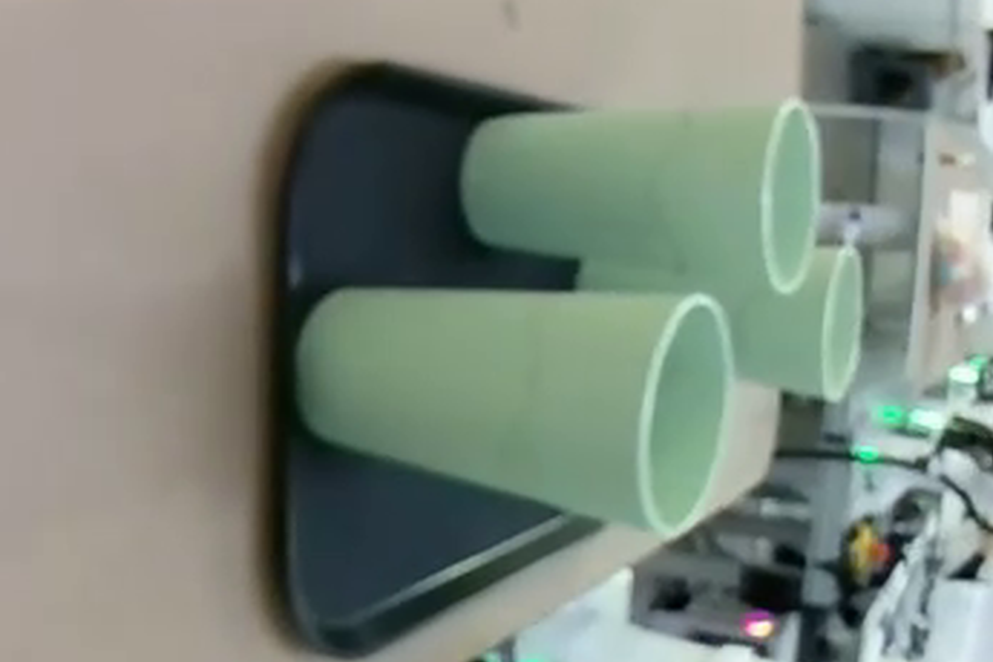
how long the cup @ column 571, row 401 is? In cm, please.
It comes to about 16.9 cm.

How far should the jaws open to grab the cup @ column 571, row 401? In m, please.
Around 0.073 m, I'd say.

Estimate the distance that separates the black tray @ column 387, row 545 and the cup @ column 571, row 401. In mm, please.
It comes to 172 mm.

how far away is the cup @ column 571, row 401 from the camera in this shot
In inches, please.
Close to 13.8 in.

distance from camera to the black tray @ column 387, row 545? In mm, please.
Around 489 mm.

